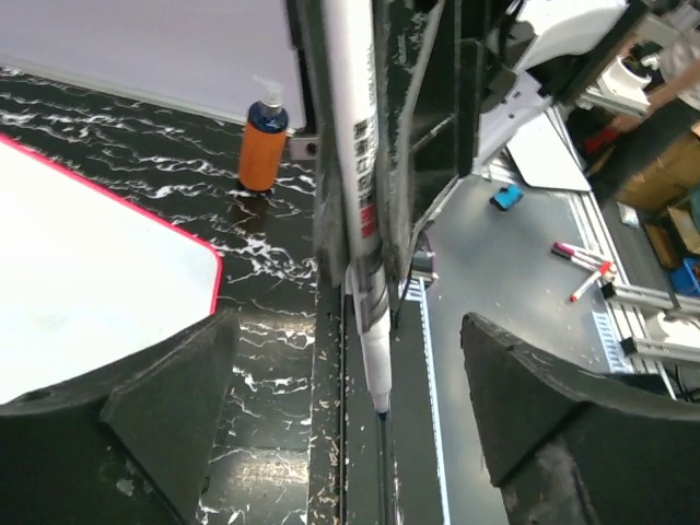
In this wrist-camera image, is the whiteboard at (x=103, y=281) farther from the camera than the marker at (x=348, y=26) or closer to it?
=> farther
Please indicate whether the whiteboard at (x=103, y=281) is to the left or right of the robot's gripper in the image.
=> left
Which way does the marker at (x=348, y=26) have to go in the picture to reach the whiteboard at (x=103, y=281)? Up or down?
=> down
To bring the whiteboard at (x=103, y=281) to the marker at (x=348, y=26), should the robot move it toward the left or the right side of the image?
=> right
